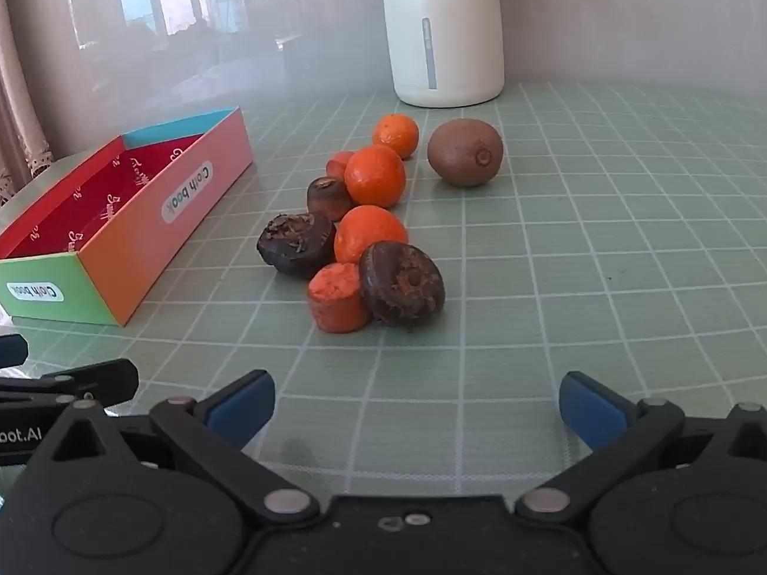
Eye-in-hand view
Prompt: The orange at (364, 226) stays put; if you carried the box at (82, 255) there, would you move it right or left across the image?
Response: right

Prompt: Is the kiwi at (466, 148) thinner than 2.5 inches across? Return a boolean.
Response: True

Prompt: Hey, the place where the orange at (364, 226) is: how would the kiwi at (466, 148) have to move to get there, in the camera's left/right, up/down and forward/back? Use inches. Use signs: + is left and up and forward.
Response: +2.2, -2.2, -2.3

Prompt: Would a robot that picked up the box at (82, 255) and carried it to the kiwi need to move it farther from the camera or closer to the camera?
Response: farther

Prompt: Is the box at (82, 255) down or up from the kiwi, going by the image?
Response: down

